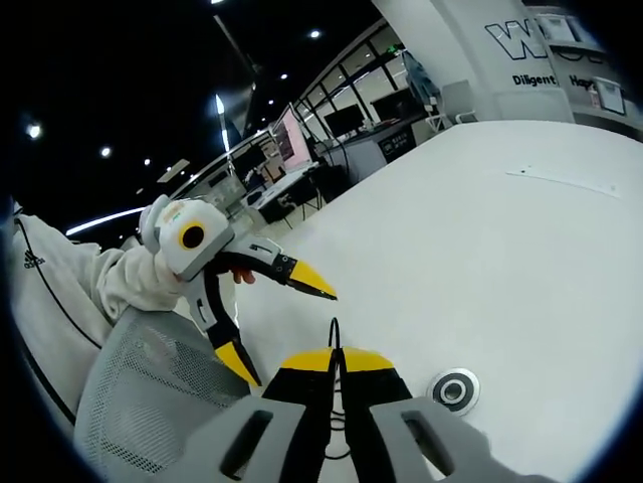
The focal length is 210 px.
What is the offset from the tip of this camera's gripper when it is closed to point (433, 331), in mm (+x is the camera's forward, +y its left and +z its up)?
(50, -93, -19)

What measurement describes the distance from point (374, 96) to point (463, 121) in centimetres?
241.7

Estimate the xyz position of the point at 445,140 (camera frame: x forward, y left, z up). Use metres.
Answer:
(0.652, -0.433, 0.406)

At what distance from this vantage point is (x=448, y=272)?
8.71 inches

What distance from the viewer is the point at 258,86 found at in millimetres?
436

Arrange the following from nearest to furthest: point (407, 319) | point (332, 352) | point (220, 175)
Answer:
1. point (332, 352)
2. point (407, 319)
3. point (220, 175)

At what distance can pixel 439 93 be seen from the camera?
5.272 feet

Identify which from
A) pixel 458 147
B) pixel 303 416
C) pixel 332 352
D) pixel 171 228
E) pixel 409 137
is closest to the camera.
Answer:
pixel 303 416

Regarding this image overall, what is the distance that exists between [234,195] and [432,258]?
5173 mm

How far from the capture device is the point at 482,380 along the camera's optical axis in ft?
0.363

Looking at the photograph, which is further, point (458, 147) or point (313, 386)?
point (458, 147)

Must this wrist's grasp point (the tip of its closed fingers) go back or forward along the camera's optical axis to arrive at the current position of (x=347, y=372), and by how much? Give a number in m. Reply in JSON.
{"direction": "back", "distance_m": 0.049}

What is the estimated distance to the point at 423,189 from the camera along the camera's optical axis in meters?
0.417

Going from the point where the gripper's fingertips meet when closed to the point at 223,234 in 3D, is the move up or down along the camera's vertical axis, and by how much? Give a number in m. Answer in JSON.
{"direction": "up", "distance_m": 0.074}

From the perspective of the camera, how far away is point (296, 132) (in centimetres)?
66.9

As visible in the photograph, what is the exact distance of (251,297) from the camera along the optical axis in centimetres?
40.9

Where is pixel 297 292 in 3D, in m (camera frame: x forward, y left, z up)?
(0.346, 0.056, -0.075)

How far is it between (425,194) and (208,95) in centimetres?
400.2

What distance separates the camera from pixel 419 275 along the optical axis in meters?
0.244

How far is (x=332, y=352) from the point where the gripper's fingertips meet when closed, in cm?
3.3

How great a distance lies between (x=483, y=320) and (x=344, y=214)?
40.6 centimetres

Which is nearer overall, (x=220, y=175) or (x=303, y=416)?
(x=303, y=416)

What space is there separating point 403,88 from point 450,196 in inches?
133.91

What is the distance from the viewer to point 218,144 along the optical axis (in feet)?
14.206

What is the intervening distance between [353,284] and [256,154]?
12.321ft

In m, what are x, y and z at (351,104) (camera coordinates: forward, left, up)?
(3.671, -0.403, 2.949)

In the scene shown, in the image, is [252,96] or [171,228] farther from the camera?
[252,96]
